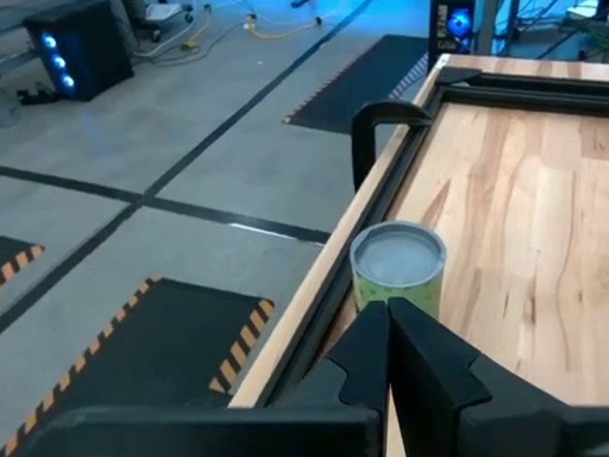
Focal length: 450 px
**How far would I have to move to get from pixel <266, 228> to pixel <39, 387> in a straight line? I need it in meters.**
0.893 m

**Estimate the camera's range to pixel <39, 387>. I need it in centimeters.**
136.7 cm

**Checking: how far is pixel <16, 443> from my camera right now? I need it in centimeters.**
124.1 cm

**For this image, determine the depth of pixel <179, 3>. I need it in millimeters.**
4142 mm

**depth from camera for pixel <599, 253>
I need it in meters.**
0.381 m

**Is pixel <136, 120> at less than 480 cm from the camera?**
Yes

